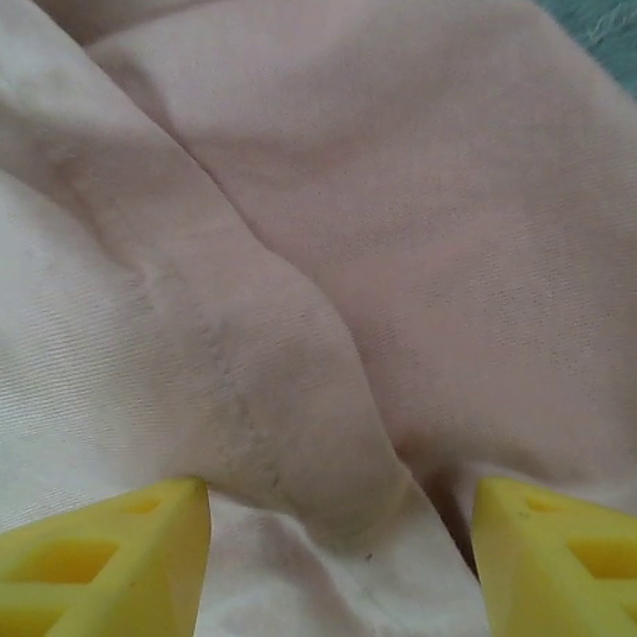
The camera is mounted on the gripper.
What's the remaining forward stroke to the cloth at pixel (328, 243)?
0.043m
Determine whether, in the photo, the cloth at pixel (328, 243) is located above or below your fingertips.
above
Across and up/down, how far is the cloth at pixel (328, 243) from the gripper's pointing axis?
left 0.003m / up 0.031m
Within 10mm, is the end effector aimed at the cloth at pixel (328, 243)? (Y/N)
N
